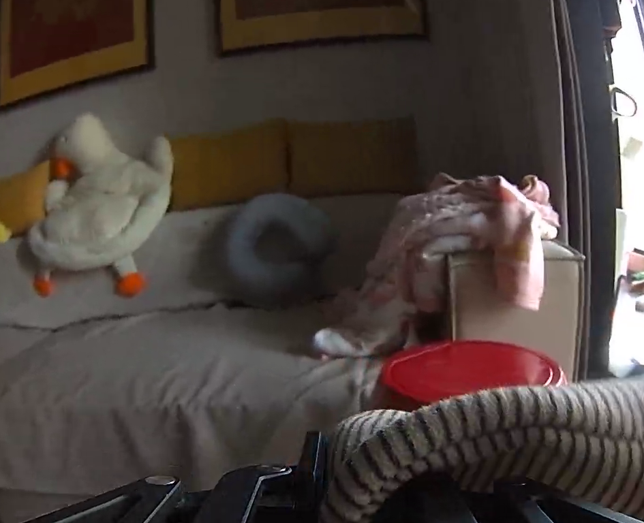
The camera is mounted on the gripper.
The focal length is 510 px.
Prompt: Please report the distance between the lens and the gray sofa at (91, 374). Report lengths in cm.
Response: 98.0cm, roughly.

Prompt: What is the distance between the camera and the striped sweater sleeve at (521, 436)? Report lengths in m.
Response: I'd estimate 0.089m.

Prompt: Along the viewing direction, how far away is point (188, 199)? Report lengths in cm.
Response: About 155.9cm.

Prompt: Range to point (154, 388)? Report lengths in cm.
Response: Somewhere near 92.0cm.

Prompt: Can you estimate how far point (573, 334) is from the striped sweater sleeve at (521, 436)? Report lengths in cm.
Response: About 83.5cm, straight-line.

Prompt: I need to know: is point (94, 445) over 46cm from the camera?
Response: yep

